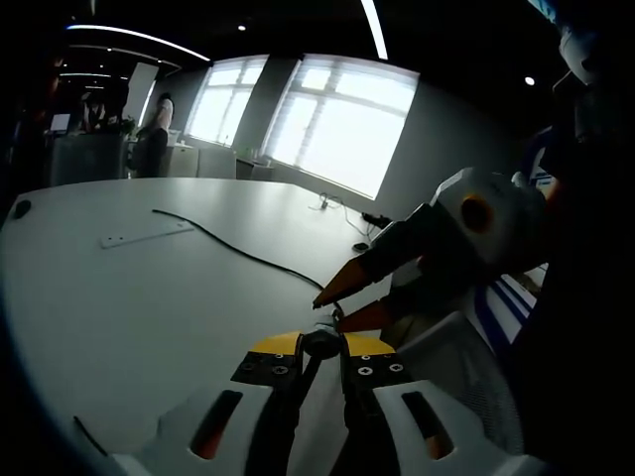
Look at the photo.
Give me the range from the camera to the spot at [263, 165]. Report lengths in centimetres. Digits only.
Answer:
269
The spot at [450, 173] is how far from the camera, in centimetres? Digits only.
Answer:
188
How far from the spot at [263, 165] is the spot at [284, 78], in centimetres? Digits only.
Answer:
153
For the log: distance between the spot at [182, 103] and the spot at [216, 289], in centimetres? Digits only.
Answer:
581
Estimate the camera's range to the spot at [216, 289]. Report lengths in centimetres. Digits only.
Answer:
37
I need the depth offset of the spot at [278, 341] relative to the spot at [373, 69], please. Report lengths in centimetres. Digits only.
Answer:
-195
